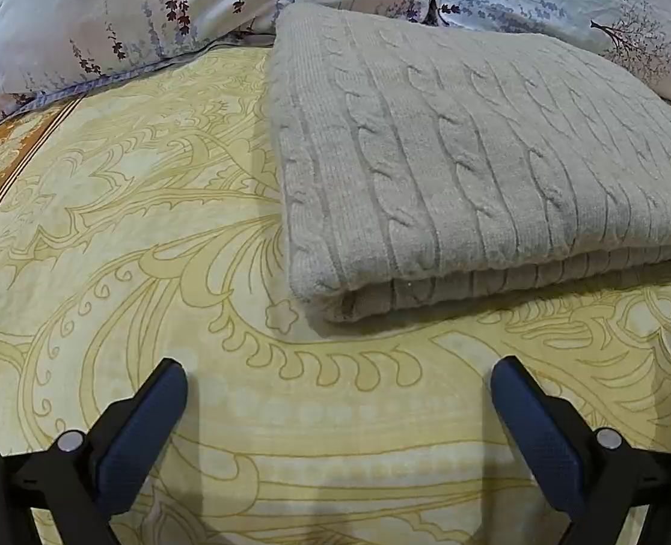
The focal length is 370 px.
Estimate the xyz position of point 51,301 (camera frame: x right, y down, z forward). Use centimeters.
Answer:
(-12.0, 1.3, 12.2)

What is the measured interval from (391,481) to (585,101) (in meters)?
0.18

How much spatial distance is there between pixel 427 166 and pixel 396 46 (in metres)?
0.08

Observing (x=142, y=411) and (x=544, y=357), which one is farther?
(x=544, y=357)

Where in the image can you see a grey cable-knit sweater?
(492,163)

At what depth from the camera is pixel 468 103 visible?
12.3 cm

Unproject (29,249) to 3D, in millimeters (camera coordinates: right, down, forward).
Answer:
(-161, -10, 145)

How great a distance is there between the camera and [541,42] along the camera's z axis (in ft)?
0.61

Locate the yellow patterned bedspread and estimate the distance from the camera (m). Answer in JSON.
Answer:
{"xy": [131, 241], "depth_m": 0.142}

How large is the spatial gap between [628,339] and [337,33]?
7.54 inches

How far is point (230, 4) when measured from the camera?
23.3cm

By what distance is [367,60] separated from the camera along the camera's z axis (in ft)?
0.45

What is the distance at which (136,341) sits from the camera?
0.11 m

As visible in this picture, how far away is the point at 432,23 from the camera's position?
285mm

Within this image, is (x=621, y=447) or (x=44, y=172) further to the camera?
(x=44, y=172)

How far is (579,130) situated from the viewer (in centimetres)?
12.7

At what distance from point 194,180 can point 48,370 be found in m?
0.11

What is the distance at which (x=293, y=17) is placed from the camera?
7.11 inches

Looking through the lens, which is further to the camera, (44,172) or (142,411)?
(44,172)
